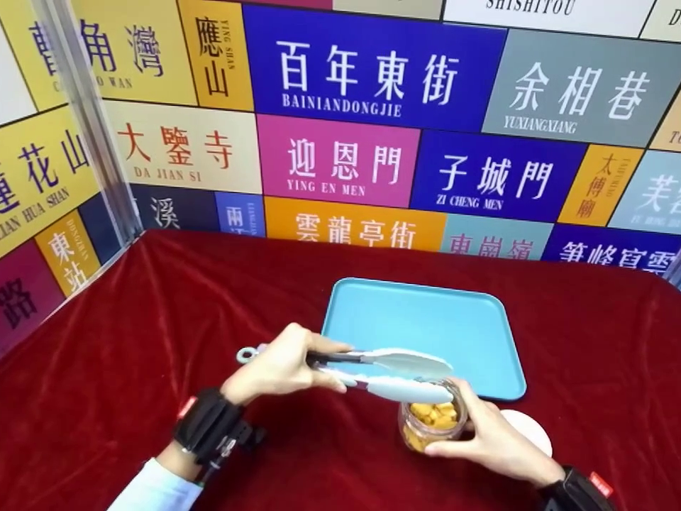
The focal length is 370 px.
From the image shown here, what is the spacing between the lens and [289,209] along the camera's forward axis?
2.605ft

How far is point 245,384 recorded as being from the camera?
369 mm

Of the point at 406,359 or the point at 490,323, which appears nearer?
the point at 406,359

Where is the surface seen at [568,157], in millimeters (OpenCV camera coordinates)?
(421, -181, 664)

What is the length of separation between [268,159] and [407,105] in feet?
0.918

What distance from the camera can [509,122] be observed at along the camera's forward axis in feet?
2.097

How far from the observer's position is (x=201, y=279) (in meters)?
0.679

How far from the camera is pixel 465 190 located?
0.723 meters

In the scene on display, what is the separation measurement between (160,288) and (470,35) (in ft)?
2.124

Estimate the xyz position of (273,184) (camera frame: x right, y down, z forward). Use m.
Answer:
(-0.133, -0.143, 0.764)

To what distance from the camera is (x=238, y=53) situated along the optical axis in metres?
0.628

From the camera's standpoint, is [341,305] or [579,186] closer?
[341,305]

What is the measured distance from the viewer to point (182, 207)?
32.03 inches

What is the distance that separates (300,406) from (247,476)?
0.317 feet

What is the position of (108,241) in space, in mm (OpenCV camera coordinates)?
(-481, -29, 816)

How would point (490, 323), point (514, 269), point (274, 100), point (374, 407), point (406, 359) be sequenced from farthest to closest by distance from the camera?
point (514, 269)
point (274, 100)
point (490, 323)
point (374, 407)
point (406, 359)

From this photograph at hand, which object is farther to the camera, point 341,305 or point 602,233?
point 602,233

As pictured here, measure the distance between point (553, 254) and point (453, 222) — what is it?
23.3cm

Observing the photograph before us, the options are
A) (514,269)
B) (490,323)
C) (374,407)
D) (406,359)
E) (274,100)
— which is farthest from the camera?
(514,269)

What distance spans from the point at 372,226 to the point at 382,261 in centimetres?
8.6

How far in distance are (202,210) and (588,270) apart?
2.685 ft

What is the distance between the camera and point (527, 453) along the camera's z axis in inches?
14.15

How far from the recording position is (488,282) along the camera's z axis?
690 millimetres
